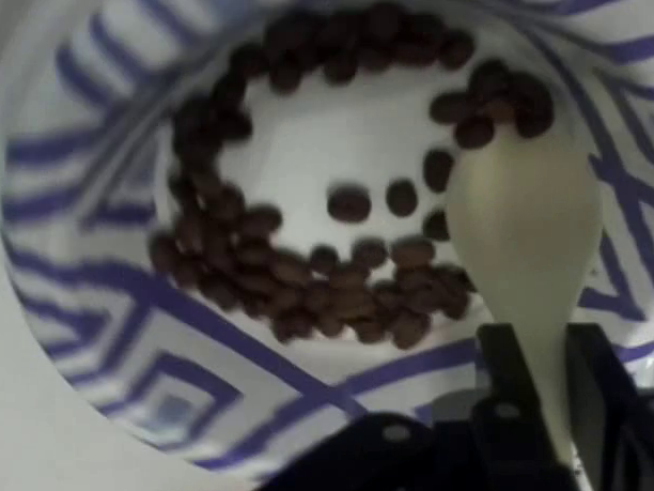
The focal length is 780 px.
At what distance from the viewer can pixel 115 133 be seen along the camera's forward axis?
0.162m

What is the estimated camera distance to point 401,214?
0.203 metres

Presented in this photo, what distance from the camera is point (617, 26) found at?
0.146 m

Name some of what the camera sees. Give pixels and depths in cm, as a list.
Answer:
- pale spoon (520, 217): 18.0 cm

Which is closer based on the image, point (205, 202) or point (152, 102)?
point (152, 102)

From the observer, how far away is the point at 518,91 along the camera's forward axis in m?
0.181

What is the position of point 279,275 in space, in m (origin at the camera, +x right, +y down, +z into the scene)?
(-0.012, 0.008, 0.207)

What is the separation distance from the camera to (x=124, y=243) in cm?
19.0

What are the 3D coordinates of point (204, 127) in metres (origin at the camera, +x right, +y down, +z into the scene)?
(-0.027, -0.026, 0.181)

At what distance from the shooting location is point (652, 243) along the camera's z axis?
188 millimetres

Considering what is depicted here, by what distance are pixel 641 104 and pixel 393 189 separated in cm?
6.4

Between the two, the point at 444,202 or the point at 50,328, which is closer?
the point at 50,328

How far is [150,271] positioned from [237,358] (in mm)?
34

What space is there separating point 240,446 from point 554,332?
90 mm

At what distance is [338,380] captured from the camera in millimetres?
214

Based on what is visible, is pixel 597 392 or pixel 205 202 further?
pixel 205 202

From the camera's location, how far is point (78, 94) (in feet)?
0.484

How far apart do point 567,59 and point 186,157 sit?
0.089m
